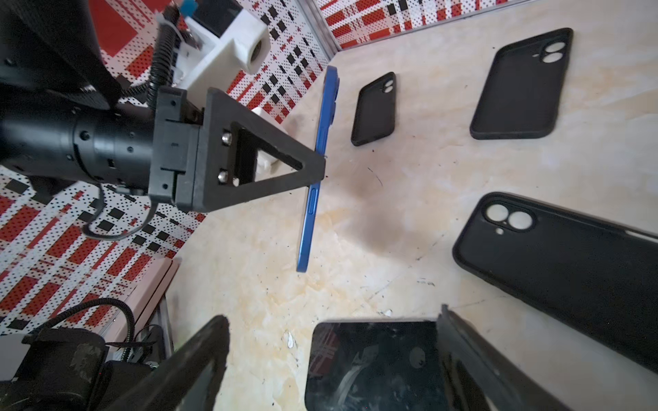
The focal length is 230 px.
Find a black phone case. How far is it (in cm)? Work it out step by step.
Pixel: (519, 99)
Edge pixels: (488, 76), (560, 91)
Size in the image = sqrt((560 - 488)**2 + (91 - 76)**2) = 74 px
Physical size ~ 8.1 cm
Distance = focal length * physical size / size in the image = 230 * 8.1 / 74 = 25.2 cm
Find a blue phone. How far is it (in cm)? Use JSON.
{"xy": [327, 109], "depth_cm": 16.3}
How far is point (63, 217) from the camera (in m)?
0.46
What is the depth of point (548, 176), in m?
0.21
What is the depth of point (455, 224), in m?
0.23
